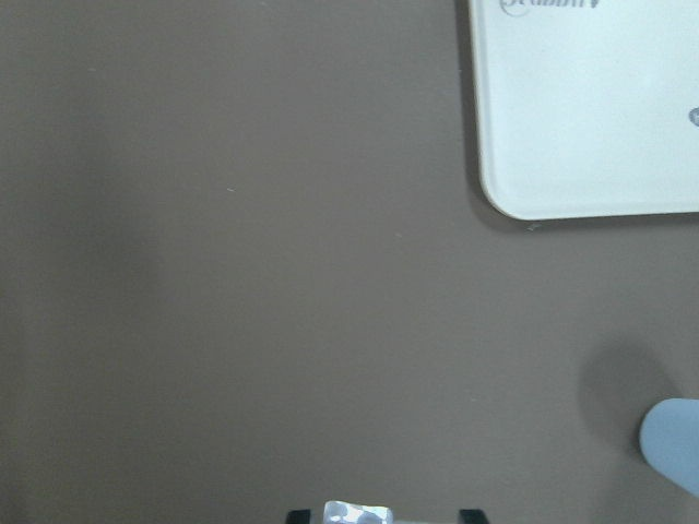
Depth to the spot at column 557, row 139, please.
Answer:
0.381 meters
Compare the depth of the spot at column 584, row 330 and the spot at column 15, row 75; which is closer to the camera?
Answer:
the spot at column 15, row 75
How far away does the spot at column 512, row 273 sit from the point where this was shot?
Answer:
0.369 meters
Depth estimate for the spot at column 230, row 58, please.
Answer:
0.340 meters
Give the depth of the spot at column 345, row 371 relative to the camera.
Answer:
0.341 meters
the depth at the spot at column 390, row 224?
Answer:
0.354 meters
